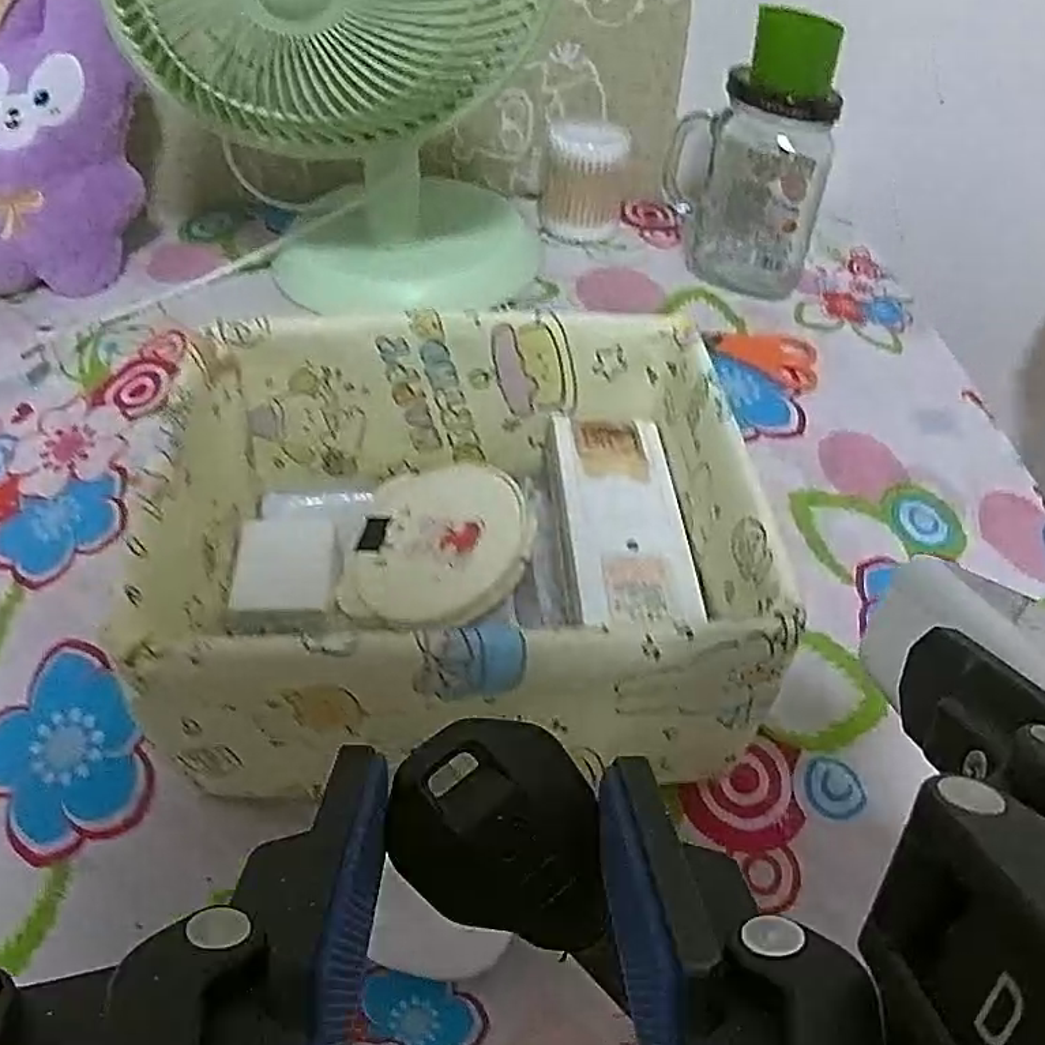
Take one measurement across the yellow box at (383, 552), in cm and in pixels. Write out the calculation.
Actual span ≈ 19.1 cm
Edges: (132, 563), (773, 537)
Apparent span = √((773 - 132)² + (563 - 537)²) = 642 px
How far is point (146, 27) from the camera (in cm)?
31.0
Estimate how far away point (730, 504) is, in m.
0.26
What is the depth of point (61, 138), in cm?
42.5
